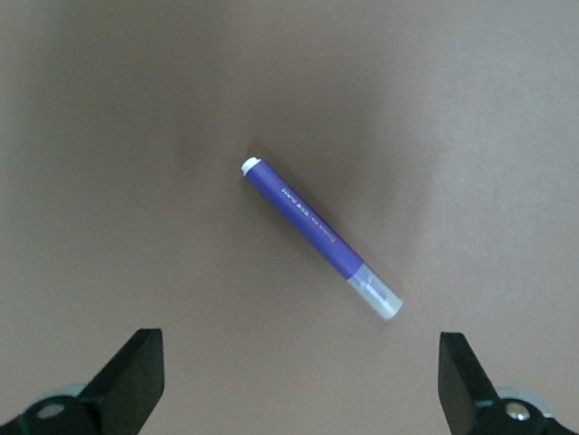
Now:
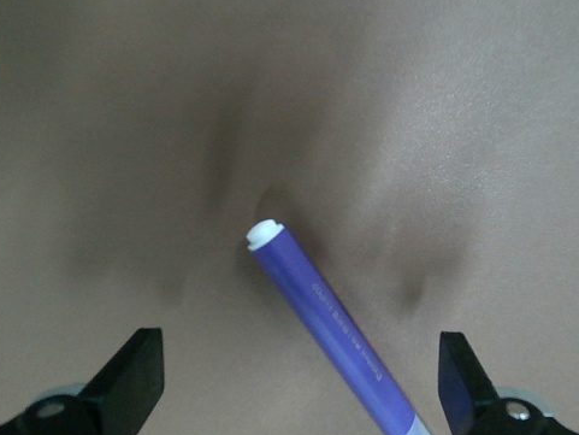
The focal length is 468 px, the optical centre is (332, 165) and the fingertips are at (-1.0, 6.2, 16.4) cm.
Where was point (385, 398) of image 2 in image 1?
[337, 251]
